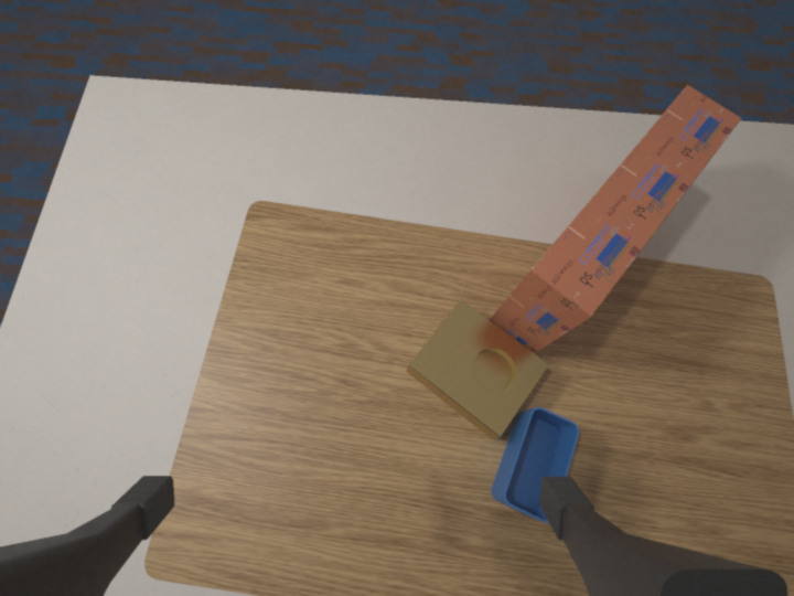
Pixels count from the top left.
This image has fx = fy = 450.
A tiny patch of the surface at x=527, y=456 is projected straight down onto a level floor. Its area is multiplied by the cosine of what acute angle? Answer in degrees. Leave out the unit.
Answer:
0
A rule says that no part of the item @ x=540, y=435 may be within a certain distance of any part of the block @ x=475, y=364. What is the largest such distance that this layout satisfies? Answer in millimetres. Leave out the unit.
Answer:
7
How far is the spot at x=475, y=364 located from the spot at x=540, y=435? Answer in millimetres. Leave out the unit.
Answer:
86
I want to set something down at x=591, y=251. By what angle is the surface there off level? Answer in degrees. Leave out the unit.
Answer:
0
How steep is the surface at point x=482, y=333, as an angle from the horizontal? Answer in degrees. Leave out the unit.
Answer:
0
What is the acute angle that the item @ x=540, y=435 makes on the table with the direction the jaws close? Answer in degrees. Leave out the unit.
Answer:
66
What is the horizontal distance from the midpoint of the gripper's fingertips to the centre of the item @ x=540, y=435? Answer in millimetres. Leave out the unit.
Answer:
137
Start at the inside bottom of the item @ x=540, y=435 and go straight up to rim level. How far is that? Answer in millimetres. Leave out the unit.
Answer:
39
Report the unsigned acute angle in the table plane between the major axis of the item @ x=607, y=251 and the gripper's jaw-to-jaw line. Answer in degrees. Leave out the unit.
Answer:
49
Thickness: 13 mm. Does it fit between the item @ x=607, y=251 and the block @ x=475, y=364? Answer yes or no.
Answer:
No
